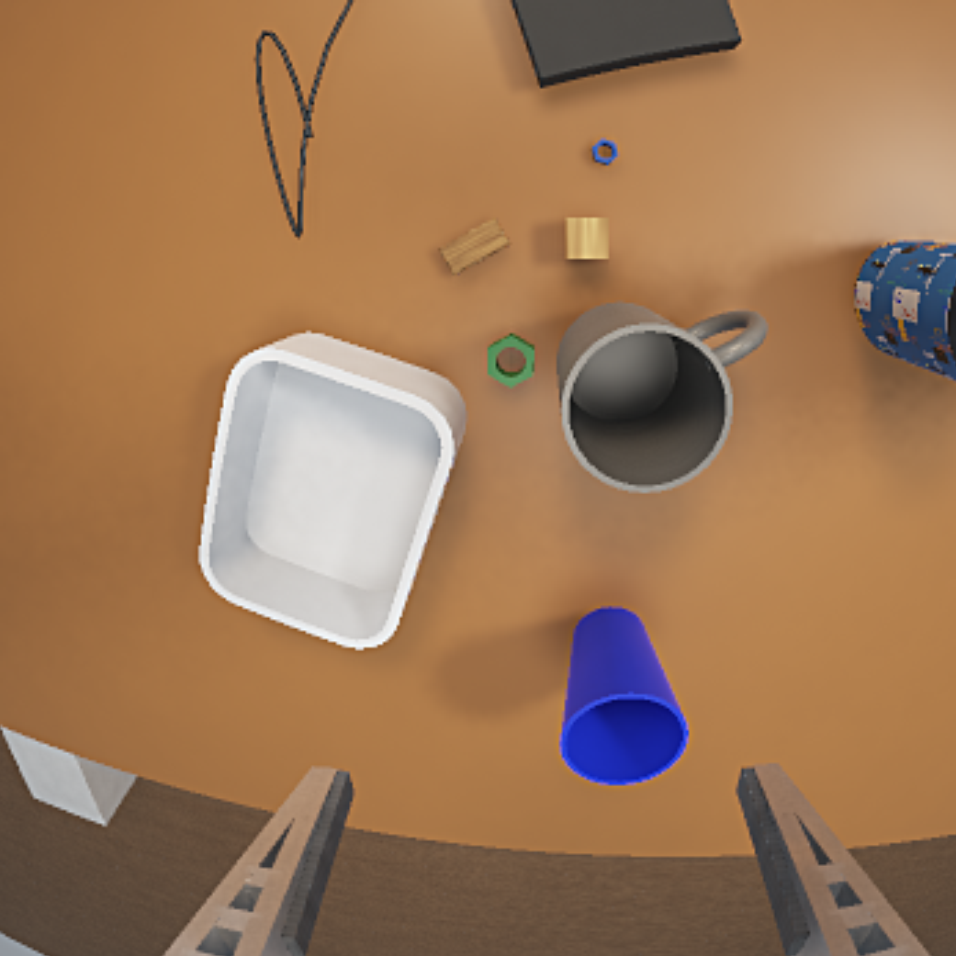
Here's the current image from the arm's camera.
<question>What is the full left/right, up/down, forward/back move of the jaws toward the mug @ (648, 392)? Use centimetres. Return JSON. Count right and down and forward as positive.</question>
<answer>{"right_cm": 6.2, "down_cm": -0.3, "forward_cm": 29.2}</answer>
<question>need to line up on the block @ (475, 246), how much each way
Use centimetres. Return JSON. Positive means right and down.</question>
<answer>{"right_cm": -3.7, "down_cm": -8.6}</answer>
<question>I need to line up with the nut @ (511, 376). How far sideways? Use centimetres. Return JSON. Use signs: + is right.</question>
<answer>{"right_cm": -1.8}</answer>
